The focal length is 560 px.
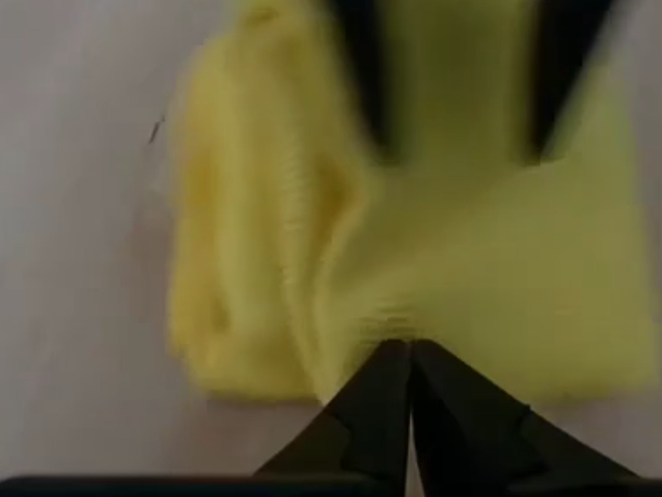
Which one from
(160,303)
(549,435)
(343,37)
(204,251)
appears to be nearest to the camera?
(549,435)

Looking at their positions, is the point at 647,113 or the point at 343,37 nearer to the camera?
the point at 343,37

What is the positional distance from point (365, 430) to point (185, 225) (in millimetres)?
72

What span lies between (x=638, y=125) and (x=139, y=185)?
0.146 m

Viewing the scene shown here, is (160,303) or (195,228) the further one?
(160,303)

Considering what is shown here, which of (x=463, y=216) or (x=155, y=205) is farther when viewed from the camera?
(x=155, y=205)

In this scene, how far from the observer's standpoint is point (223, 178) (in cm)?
11.5

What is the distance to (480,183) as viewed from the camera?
109 millimetres

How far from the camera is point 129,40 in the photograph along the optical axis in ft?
0.588

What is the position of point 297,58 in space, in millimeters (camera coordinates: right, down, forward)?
(-6, -36, 108)

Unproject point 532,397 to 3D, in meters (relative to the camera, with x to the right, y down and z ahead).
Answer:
(0.041, 0.030, 0.110)

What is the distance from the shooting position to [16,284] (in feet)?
0.486

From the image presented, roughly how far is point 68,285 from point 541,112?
12.1cm

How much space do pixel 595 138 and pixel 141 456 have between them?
12.2 cm

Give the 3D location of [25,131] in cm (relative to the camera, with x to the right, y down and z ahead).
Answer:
(-8.7, -3.3, 16.7)

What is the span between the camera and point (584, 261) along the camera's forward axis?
110 mm

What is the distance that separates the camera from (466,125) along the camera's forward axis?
109 mm

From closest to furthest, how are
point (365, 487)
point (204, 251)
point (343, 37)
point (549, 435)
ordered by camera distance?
point (365, 487) < point (549, 435) < point (343, 37) < point (204, 251)

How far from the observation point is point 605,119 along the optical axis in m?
0.114

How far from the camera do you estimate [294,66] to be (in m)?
0.108

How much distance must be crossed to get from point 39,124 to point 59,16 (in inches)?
1.58

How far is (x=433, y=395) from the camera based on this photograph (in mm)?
81

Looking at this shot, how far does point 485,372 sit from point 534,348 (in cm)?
1.1
